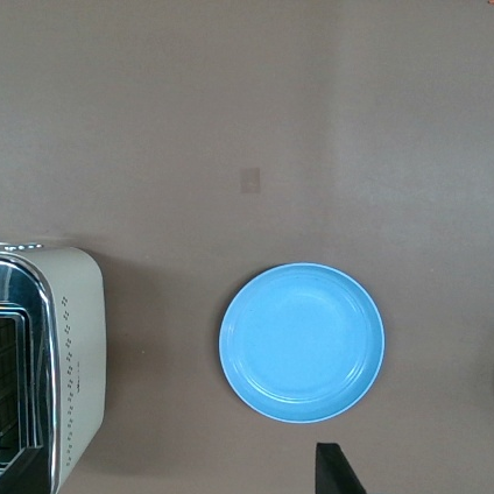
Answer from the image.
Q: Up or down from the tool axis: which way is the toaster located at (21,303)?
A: Up
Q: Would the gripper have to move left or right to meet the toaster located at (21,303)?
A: Left
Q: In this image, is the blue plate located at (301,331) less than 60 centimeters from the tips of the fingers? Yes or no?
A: Yes
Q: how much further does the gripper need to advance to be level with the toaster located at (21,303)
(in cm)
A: 21.9 centimeters
